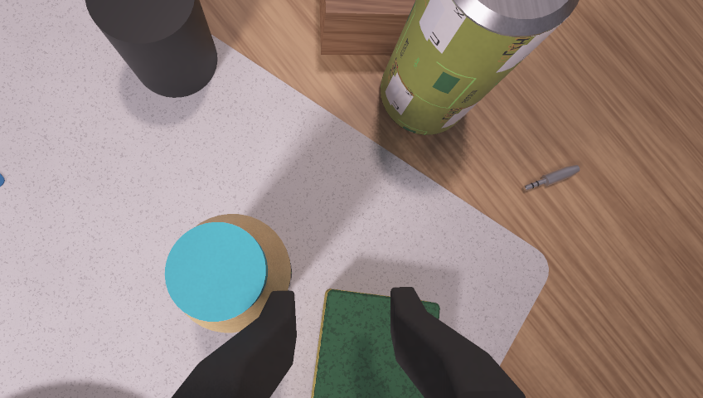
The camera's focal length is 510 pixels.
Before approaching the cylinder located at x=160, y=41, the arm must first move eight centimetres left and nine centimetres up.
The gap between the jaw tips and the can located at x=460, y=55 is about eleven centimetres.
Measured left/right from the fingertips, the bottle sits four centimetres left.
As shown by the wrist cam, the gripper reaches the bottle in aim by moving up.
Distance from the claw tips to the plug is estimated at eighteen centimetres.
